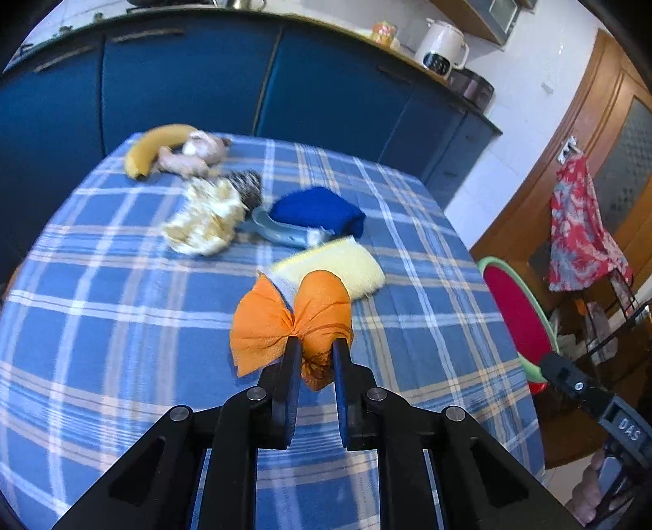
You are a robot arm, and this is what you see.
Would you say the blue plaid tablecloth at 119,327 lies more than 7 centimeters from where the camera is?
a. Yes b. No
a.
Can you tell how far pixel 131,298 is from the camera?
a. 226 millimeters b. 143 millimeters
b.
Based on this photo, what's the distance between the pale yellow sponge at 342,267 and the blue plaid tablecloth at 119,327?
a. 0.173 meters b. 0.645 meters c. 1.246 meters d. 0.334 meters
a.
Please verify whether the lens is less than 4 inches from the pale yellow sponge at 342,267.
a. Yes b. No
b.
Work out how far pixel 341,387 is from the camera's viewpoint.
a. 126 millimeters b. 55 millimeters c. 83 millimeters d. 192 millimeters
c.
